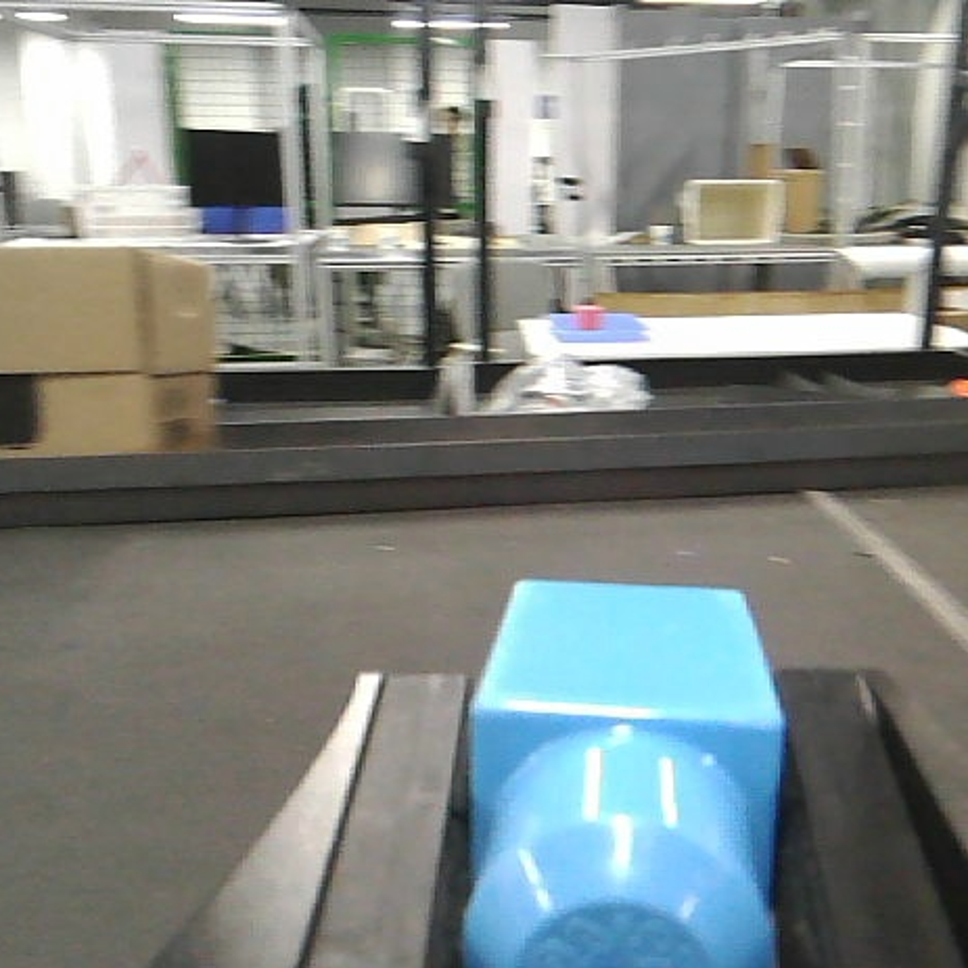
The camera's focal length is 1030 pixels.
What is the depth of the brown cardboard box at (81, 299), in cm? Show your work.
True span ≈ 12.2 cm
Endpoints: (81, 247), (81, 371)
Span in the image = 371 - 247 = 124 px
Depth = focal length × true span / span in the image = 1030 × 12.2 / 124 = 101.3 cm
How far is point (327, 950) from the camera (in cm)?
7.8
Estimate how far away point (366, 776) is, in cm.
9.6
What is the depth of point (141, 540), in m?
1.033
